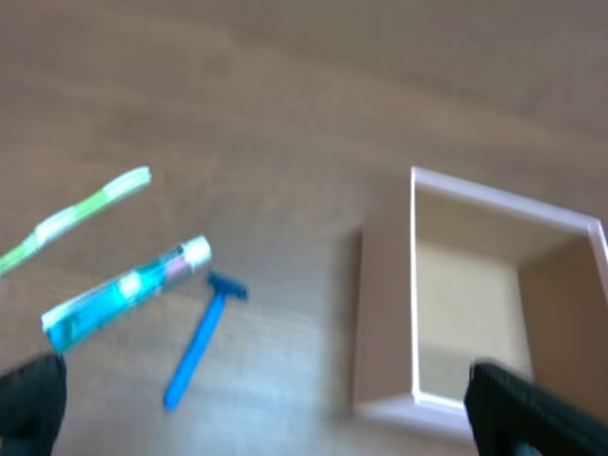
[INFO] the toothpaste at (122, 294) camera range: 32.6 centimeters
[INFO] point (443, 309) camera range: 42.5 centimeters
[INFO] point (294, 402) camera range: 34.1 centimeters
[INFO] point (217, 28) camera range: 53.5 centimeters
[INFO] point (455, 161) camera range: 53.4 centimeters
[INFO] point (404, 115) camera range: 55.0 centimeters
